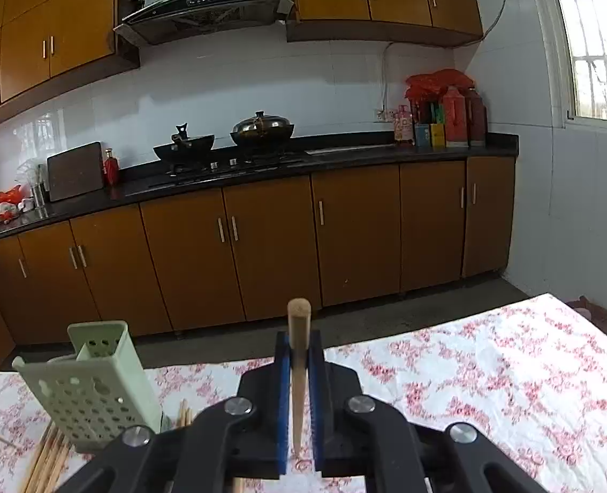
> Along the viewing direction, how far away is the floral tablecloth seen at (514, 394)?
roughly 0.31 m
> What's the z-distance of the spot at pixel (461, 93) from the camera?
roughly 1.59 m
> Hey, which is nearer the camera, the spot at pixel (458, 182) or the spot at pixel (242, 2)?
the spot at pixel (242, 2)
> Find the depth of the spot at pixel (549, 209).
roughly 1.33 m
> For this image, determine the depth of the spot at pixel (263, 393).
roughly 0.09 m
